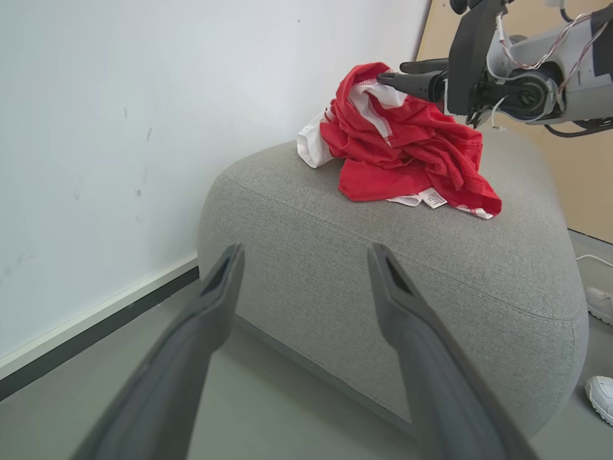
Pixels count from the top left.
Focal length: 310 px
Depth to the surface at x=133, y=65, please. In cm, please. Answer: 43.3 centimeters
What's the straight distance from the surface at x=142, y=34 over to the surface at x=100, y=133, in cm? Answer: 15.1 centimeters
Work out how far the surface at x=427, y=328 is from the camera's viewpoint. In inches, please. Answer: 3.1 inches
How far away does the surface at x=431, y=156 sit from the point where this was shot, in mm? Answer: 396 millimeters
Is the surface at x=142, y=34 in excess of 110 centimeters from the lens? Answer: no
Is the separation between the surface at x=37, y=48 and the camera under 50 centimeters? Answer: yes
